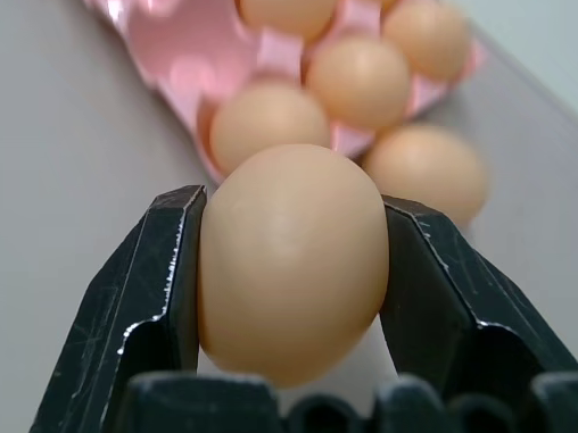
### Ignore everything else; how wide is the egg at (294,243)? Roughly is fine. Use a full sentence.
The width of the egg at (294,243) is 3 cm.

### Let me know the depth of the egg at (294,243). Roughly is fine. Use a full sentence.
Measured from the camera, the egg at (294,243) is 8 cm away.

